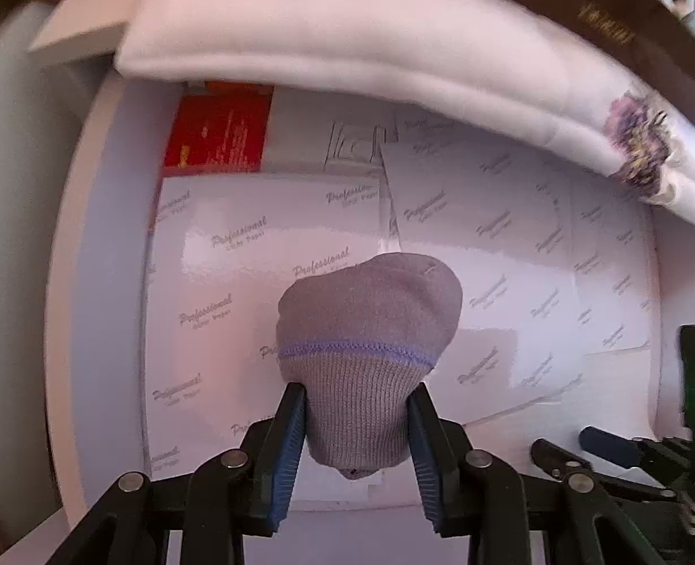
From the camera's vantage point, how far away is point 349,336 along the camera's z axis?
0.109m

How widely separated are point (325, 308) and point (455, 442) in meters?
0.052

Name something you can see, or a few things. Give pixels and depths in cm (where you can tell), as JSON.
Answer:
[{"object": "paper-lined box", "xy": [95, 265]}, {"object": "grey sock", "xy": [365, 350], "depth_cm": 10.7}, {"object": "red packet", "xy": [217, 131]}]

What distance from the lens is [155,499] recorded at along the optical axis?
64 millimetres

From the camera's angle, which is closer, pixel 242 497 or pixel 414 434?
pixel 242 497

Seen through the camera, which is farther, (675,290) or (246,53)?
(675,290)

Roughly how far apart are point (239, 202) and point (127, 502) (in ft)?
0.591

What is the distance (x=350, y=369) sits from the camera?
0.106 meters

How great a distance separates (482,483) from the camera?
0.220 feet

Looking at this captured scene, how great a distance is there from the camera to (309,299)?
0.121m

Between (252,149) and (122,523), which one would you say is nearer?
(122,523)

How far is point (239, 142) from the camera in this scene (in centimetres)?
22.1

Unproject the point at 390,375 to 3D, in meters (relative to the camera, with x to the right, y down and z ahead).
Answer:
(0.012, 0.025, 0.105)

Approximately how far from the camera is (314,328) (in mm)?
114

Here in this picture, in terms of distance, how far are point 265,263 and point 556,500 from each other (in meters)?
0.182

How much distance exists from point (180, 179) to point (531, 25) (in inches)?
7.83

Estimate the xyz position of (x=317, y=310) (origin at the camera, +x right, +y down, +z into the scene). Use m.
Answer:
(-0.009, 0.008, 0.117)

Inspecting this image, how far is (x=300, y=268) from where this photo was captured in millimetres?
216
